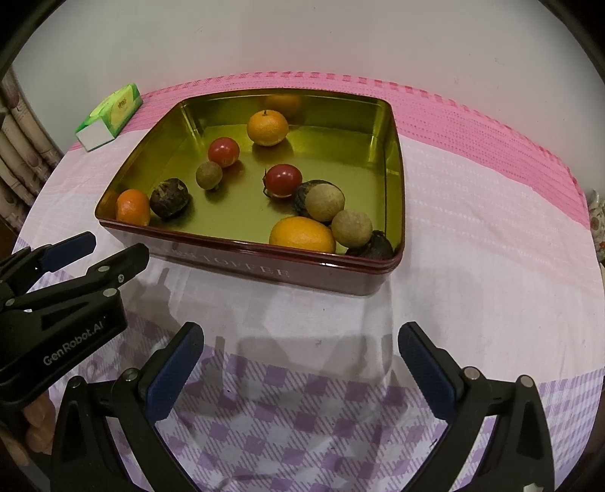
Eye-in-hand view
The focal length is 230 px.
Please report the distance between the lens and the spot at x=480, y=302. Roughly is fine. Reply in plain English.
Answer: The depth at the spot at x=480, y=302 is 14cm.
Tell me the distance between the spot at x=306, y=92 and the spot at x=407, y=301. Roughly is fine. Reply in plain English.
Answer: A straight line from the spot at x=306, y=92 to the spot at x=407, y=301 would be 21cm long.
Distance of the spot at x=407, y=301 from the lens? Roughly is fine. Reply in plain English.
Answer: In this image, the depth of the spot at x=407, y=301 is roughly 15cm.
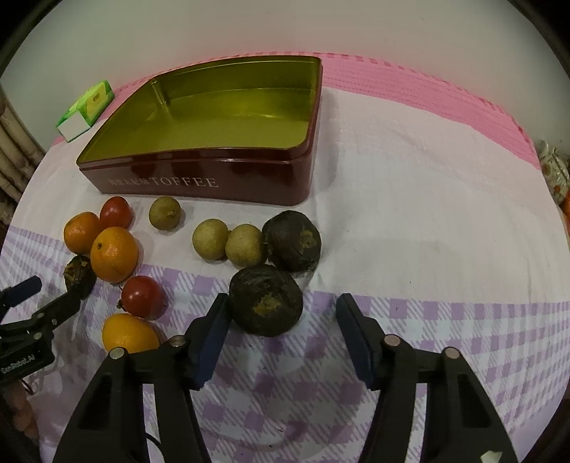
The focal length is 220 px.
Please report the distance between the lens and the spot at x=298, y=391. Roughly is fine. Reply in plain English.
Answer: The depth at the spot at x=298, y=391 is 10cm.
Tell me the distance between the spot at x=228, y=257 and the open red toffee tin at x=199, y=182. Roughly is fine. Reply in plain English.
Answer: A straight line from the spot at x=228, y=257 to the open red toffee tin at x=199, y=182 would be 6cm long.
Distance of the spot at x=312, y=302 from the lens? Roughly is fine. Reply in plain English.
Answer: In this image, the depth of the spot at x=312, y=302 is roughly 13cm.
